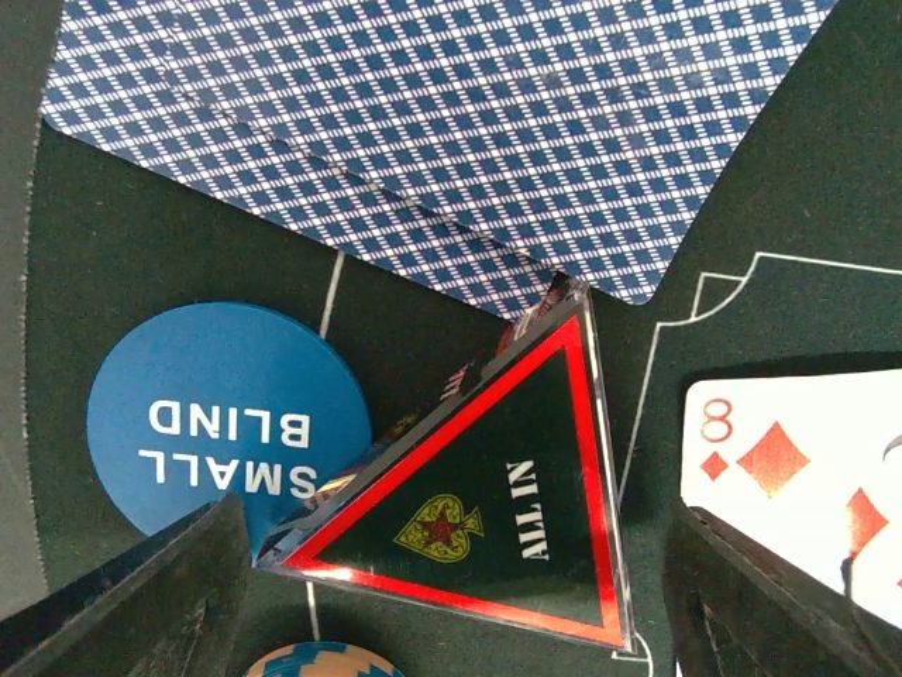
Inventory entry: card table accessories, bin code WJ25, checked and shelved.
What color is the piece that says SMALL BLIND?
The SMALL BLIND piece is blue.

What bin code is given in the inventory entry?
WJ25

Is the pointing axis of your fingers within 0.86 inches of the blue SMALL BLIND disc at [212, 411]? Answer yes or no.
No.

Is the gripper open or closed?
It is open.

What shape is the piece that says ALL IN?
The ALL IN piece is a triangle.

